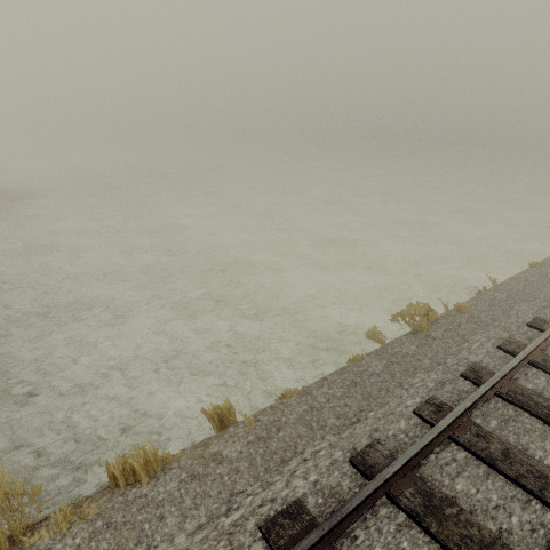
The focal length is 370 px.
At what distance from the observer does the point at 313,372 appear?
8.11 m

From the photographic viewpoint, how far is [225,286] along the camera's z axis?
11576 mm

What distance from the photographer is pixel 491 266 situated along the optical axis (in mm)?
14464

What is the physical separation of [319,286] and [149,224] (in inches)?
361

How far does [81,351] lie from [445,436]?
720 centimetres

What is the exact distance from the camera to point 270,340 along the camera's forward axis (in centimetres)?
909

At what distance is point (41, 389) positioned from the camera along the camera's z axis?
276 inches

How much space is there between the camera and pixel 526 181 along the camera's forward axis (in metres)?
33.0

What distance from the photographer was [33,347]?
8.14 meters

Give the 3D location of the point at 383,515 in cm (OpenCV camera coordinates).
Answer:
(121, 265, 433)

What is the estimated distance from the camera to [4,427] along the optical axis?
6184 millimetres

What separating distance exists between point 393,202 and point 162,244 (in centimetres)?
1595

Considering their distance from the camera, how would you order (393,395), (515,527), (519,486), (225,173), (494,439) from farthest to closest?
(225,173), (393,395), (494,439), (519,486), (515,527)

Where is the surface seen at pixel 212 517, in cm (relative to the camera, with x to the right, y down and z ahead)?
(-71, 270, 432)

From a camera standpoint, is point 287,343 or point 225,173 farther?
point 225,173

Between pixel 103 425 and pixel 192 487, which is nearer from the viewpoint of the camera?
pixel 192 487

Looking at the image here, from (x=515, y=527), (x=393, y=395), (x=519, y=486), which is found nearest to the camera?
(x=515, y=527)

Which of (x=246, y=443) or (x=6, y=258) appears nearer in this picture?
(x=246, y=443)

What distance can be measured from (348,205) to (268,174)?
34.1ft

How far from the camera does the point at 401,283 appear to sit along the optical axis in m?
12.8

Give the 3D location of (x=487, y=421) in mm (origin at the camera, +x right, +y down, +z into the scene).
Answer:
(3124, 2123, 5627)
